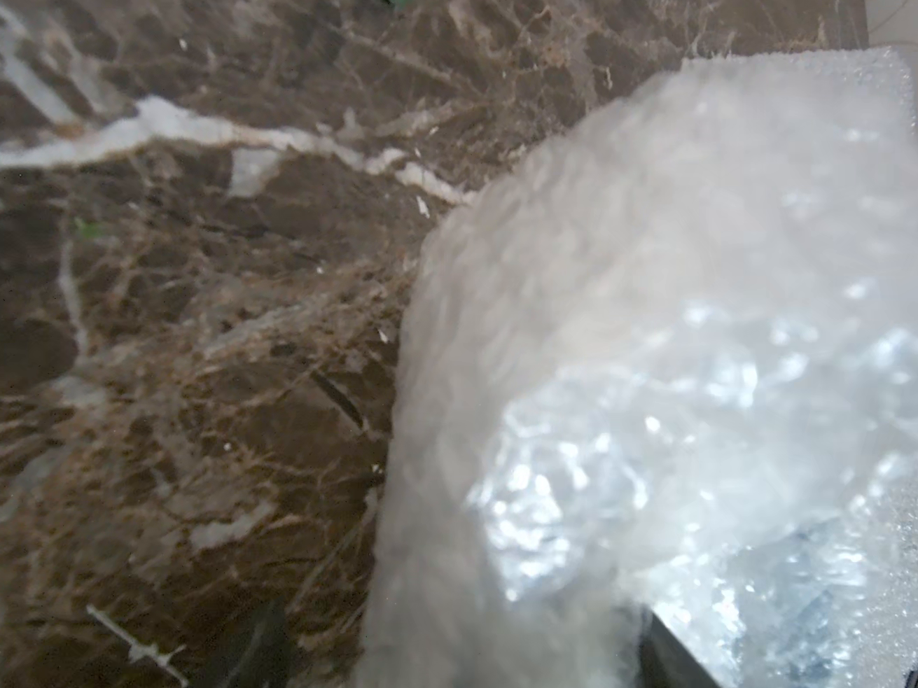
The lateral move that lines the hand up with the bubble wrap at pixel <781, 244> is 4.4 cm to the right.
